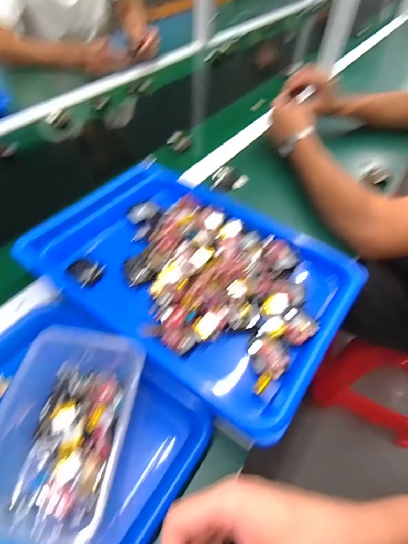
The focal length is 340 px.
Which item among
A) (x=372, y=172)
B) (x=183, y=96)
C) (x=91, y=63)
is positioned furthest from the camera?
(x=183, y=96)

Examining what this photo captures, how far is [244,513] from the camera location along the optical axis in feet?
0.72

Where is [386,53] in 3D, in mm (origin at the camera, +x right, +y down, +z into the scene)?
(763, -913, 1412)

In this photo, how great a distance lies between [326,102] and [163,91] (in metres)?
1.22

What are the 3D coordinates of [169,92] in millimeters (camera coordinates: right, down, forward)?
(-172, -886, 1635)

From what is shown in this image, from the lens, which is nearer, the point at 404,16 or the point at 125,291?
the point at 125,291

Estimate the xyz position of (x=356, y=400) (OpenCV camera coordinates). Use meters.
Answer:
(0.423, 0.356, 0.953)

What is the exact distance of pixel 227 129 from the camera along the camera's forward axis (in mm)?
1085

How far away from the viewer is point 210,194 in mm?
494

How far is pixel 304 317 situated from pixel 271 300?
0.04m

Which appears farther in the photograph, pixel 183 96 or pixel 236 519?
pixel 183 96

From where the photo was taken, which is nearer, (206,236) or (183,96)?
(206,236)

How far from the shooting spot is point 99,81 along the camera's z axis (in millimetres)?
872

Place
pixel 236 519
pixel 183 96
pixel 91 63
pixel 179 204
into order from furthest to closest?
pixel 183 96
pixel 91 63
pixel 179 204
pixel 236 519

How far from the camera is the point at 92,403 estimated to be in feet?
1.11

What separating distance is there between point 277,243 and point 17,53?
2.979ft

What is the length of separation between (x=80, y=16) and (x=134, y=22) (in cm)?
21.9

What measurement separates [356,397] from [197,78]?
1.13m

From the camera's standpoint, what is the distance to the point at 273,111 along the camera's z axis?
0.66 metres

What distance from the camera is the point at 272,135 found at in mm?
661

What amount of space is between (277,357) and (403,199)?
0.957ft

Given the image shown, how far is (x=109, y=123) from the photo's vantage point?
128.8 centimetres

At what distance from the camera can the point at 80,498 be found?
295mm
